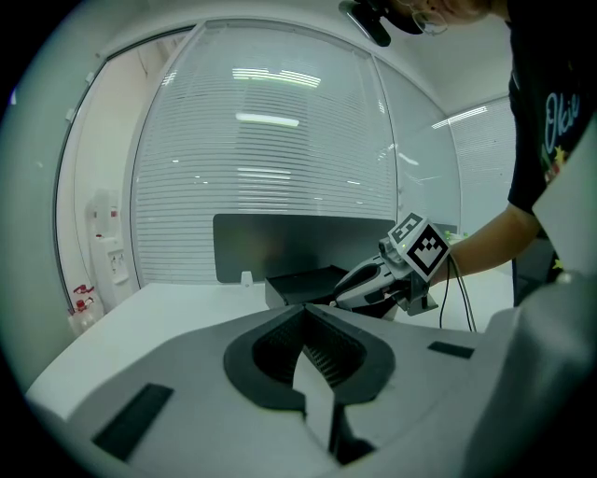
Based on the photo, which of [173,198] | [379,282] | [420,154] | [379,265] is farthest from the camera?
[420,154]

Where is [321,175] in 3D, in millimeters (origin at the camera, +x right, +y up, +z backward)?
(80, 245, -546)

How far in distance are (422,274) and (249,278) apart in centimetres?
47.2

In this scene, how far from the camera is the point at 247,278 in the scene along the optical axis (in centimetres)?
45.8

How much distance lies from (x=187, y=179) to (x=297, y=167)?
410 mm

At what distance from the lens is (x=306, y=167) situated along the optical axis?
525mm

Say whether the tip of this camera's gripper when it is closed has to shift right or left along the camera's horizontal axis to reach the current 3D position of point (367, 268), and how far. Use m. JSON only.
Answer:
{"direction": "right", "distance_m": 0.116}

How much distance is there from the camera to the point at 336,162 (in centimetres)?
55.9

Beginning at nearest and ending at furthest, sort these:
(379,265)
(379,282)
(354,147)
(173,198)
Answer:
(379,282), (379,265), (173,198), (354,147)

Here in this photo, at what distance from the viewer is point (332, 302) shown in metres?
0.297

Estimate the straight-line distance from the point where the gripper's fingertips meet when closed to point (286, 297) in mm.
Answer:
205

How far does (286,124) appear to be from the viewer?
0.481 metres

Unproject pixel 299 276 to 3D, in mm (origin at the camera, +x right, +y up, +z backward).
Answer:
(-6, -121, -405)

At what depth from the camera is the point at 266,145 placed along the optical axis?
1.541ft

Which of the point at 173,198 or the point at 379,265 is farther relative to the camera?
the point at 173,198

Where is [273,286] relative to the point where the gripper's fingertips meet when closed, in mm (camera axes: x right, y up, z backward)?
(-79, -74, -232)

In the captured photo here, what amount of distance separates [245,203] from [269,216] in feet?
0.336

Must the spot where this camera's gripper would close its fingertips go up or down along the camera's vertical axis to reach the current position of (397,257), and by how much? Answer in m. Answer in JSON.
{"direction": "up", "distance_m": 0.021}

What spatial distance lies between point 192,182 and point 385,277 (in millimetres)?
608

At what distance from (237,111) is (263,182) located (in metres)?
0.324

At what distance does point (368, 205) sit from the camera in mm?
627

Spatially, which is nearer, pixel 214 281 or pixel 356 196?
pixel 214 281

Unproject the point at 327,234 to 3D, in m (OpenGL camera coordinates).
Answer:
(0.100, 0.004, -0.534)

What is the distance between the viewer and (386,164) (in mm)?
640

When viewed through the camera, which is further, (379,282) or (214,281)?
(214,281)

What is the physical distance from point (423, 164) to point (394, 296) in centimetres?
106.3

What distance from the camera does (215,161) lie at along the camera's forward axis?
42.3cm
